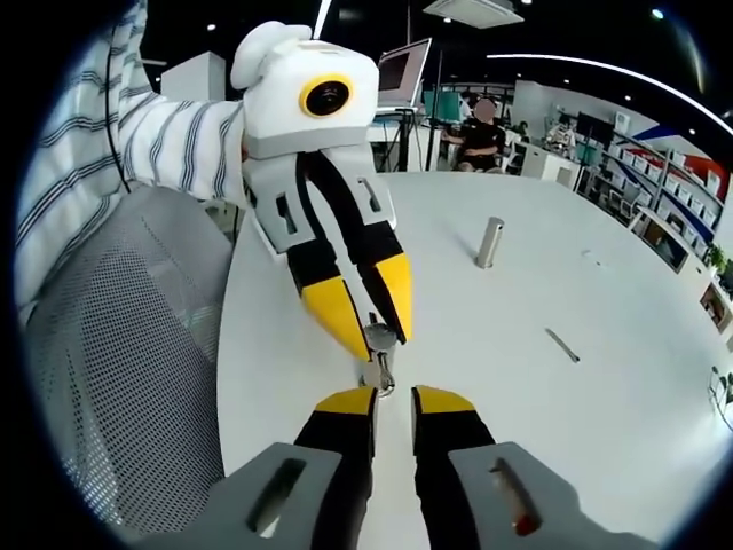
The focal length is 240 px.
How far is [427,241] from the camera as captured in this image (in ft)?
1.09

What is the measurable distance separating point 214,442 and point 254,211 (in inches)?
7.66

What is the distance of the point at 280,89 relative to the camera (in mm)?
79

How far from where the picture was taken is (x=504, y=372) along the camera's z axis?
0.585 feet

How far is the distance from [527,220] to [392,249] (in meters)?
0.42

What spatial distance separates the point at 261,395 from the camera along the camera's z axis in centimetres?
15.6

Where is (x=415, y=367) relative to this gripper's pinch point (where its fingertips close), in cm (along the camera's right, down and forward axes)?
(2.3, 0.7, 6.0)

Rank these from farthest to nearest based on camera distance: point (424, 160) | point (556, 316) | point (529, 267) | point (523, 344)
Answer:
point (424, 160) > point (529, 267) > point (556, 316) > point (523, 344)

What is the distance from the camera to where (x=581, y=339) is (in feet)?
0.66

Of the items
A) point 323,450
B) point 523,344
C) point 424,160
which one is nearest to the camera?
point 323,450

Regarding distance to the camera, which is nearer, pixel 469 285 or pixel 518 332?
pixel 518 332

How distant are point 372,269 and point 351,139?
3.24 inches

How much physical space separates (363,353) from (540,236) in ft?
1.35

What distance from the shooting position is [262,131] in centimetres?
9.5

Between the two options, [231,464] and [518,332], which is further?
[518,332]

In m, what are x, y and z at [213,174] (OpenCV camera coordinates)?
(-0.140, -0.089, 0.153)

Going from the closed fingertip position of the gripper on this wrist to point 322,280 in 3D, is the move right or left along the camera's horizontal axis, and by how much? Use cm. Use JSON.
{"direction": "left", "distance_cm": 3.2}

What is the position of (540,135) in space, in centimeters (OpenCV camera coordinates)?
(333.6, -306.3, 364.8)

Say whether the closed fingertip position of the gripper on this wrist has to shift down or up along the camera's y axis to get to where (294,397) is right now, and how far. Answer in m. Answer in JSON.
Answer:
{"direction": "down", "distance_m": 0.025}

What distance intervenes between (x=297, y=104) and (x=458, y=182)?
1.828 ft

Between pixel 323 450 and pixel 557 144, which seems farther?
pixel 557 144

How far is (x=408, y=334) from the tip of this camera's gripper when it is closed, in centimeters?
3.5

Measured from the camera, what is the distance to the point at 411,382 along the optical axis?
0.573ft

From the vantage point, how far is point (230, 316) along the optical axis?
0.21 m

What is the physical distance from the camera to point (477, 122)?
6.078 feet

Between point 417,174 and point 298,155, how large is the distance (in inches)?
20.75

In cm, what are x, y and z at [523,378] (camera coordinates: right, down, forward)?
(12.2, 8.4, 17.2)
